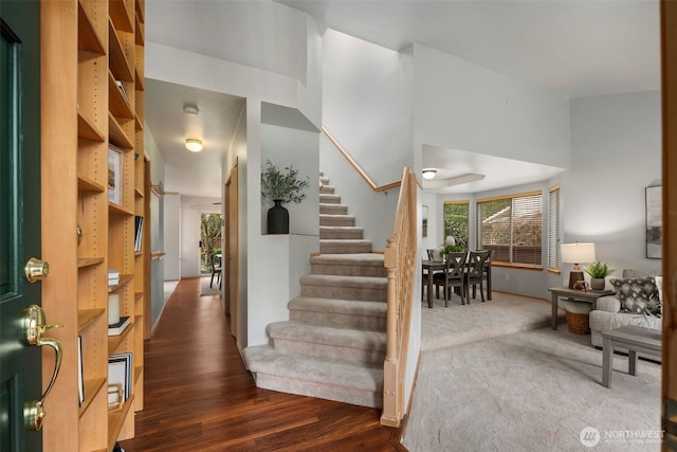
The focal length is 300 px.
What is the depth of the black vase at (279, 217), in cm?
317.0
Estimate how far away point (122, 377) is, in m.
1.807
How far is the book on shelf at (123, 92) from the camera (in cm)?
173.7
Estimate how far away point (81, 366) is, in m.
1.158
